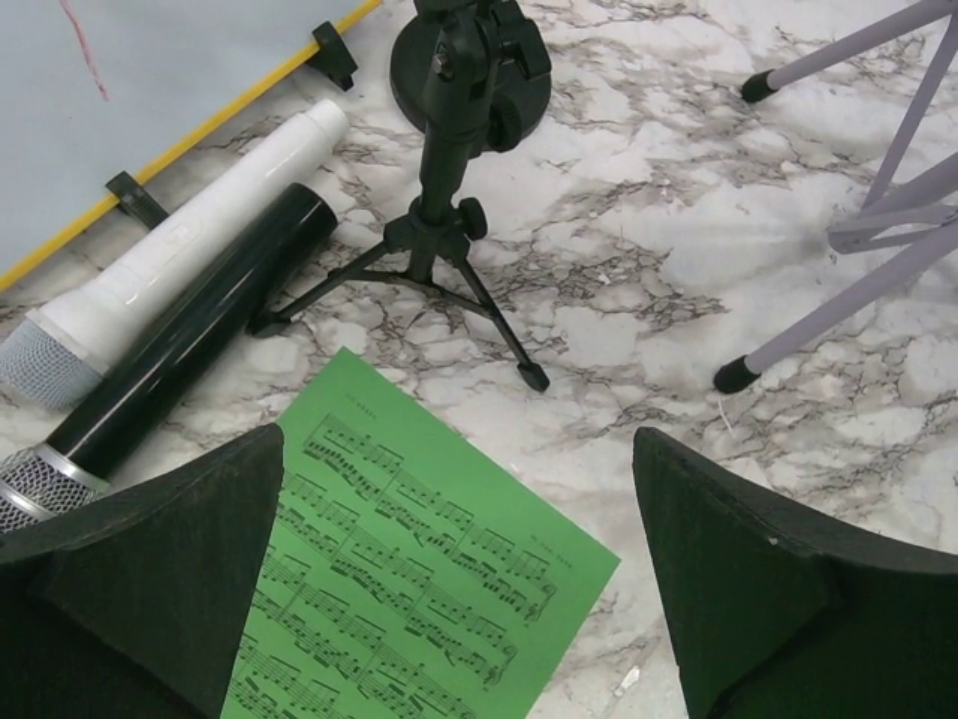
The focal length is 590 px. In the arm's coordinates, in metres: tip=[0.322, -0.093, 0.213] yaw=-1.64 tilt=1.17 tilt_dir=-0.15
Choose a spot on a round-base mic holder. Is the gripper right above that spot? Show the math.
Round-base mic holder: pixel (410, 63)
Where the gripper would land: (408, 498)
Gap right in the image ≈ -0.010 m
Gap up in the image ≈ 0.280 m
Image right, in the arm's axes = (cos(yaw), sin(yaw)) = (cos(-1.64), sin(-1.64)) = (-0.069, -0.998)
Image up, in the arm's axes = (-sin(yaw), cos(yaw)) = (0.998, -0.069)
Move = gap right × image right + gap up × image up = -0.010 × (-0.069, -0.998) + 0.280 × (0.998, -0.069) = (0.280, -0.009) m
New position = tip + move = (0.322, -0.093) + (0.280, -0.009) = (0.602, -0.102) m
Length of the move = √(0.280² + (-0.009)²) = 0.280 m
Lined up (within 0.02 m)? 0.280 ≥ 0.02, so no
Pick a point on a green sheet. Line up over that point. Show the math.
Green sheet: pixel (427, 590)
Where the gripper would land: (408, 498)
Gap right in the image ≈ 0.013 m
Gap up in the image ≈ -0.050 m
Image right, in the arm's axes = (cos(yaw), sin(yaw)) = (cos(-1.64), sin(-1.64)) = (-0.069, -0.998)
Image up, in the arm's axes = (-sin(yaw), cos(yaw)) = (0.998, -0.069)
Move = gap right × image right + gap up × image up = 0.013 × (-0.069, -0.998) + (-0.050) × (0.998, -0.069) = (-0.051, -0.010) m
New position = tip + move = (0.322, -0.093) + (-0.051, -0.010) = (0.271, -0.103) m
Length of the move = √((-0.051)² + (-0.010)²) = 0.052 m
Lined up before the move (within 0.02 m)? 0.052 ≥ 0.02, so no
